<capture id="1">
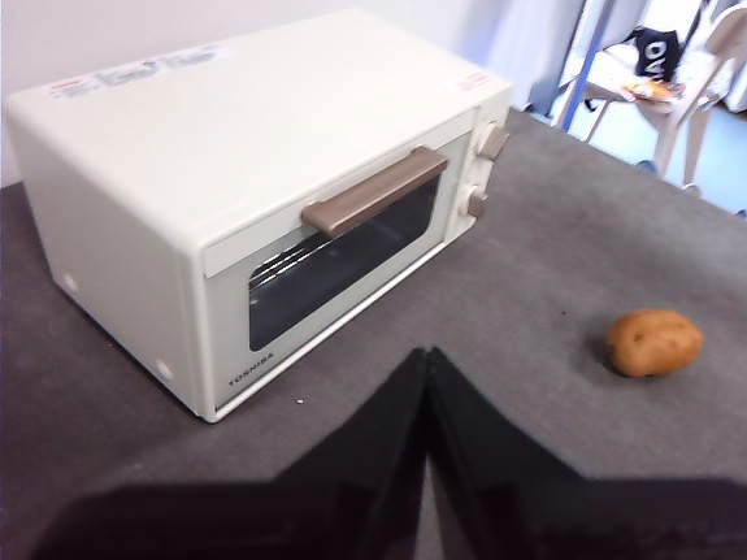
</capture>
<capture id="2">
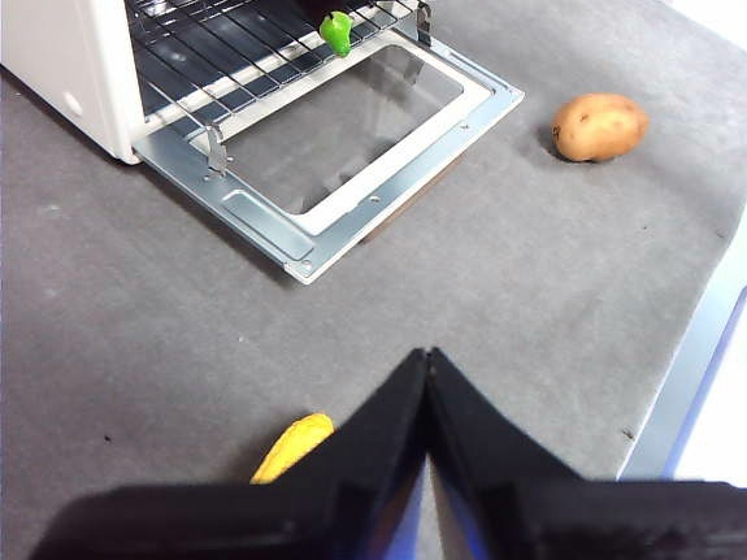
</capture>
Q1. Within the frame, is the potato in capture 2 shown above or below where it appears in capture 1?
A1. Above

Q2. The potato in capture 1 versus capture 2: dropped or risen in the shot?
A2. Dropped

